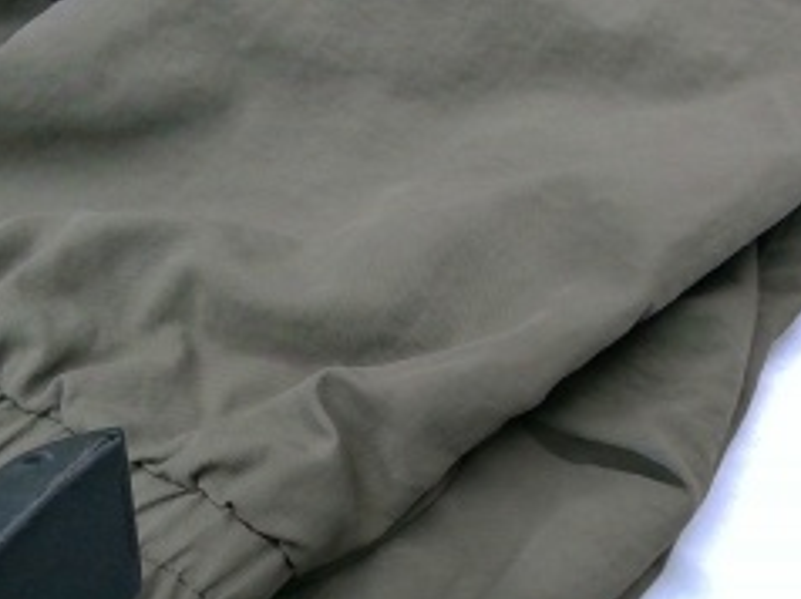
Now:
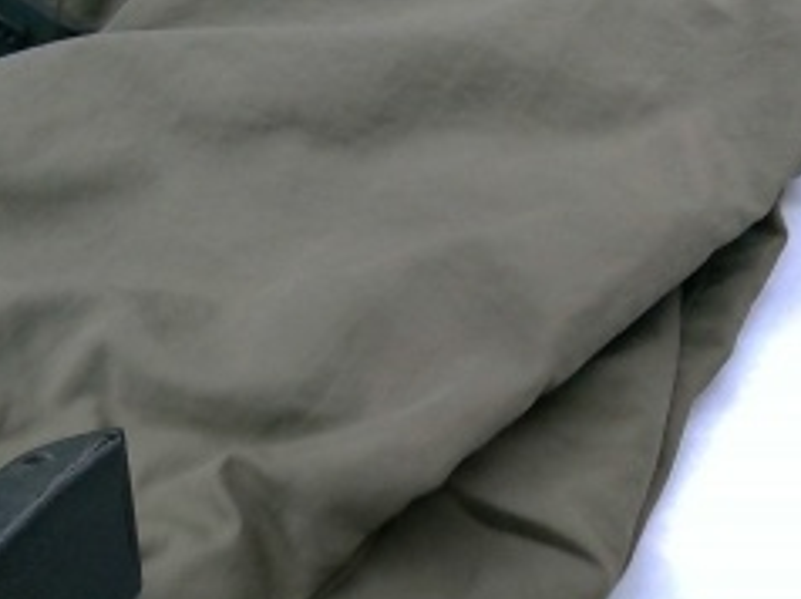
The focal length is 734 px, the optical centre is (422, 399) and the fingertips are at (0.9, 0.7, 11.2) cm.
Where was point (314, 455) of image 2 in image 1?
[410, 375]
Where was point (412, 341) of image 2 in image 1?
[504, 271]
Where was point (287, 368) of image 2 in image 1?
[377, 295]
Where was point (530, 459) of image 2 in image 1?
[613, 391]
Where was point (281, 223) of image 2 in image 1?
[359, 169]
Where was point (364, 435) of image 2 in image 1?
[460, 356]
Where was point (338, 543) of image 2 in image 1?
[429, 464]
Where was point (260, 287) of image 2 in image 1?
[349, 226]
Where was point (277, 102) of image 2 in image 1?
[361, 48]
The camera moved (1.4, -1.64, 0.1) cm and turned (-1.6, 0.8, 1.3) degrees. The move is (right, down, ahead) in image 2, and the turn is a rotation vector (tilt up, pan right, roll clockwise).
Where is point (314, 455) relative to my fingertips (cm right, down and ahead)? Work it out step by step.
In image 1: (410, 375)
Lens distortion: small
Corrected for the turn = (410, 375) rotated by (1.6, -0.8, -1.3) degrees = (399, 355)
Parallax in y = 355 - 455 = -100 px
Pixels from centre = 355 - 399 = -44 px
Depth = (focal length * move down - pixels from centre * move ahead) / parallax = (734 * (-1.64) - (-44) * 0.1) / (-100) = (-1203.76 - (-4.4)) / (-100) = -1199.36 / (-100) = 12.0 cm
Right of the camera = (x - centre x) * depth / focal length = (314 - 422) * 12.0 / 734 = -1.8 cm
Down from the camera = (y - centre y) * depth / focal length = (455 - 399) * 12.0 / 734 = 0.9 cm
From the fingertips = (right, down, depth) - fingertips = (-1.8, 0.9, 12.0) - (0.9, 0.7, 11.2) = (-2.7, 0.2, 0.8) cm
If I closed now, would that point be between the fingertips? maybe
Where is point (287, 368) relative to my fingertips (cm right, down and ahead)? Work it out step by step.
In image 1: (377, 295)
Lens distortion: small
Corrected for the turn = (377, 295) rotated by (1.6, -0.8, -1.3) degrees = (364, 275)
Parallax in y = 275 - 368 = -93 px
Pixels from centre = 275 - 399 = -124 px
Depth = (focal length * move down - pixels from centre * move ahead) / parallax = (734 * (-1.64) - (-124) * 0.1) / (-93) = (-1203.76 - (-12.4)) / (-93) = -1191.36 / (-93) = 12.8 cm
Right of the camera = (x - centre x) * depth / focal length = (287 - 422) * 12.8 / 734 = -2.4 cm
Down from the camera = (y - centre y) * depth / focal length = (368 - 399) * 12.8 / 734 = -0.5 cm
From the fingertips = (right, down, depth) - fingertips = (-2.4, -0.5, 12.8) - (0.9, 0.7, 11.2) = (-3.3, -1.2, 1.6) cm
If I closed now, would that point be between the fingertips? no
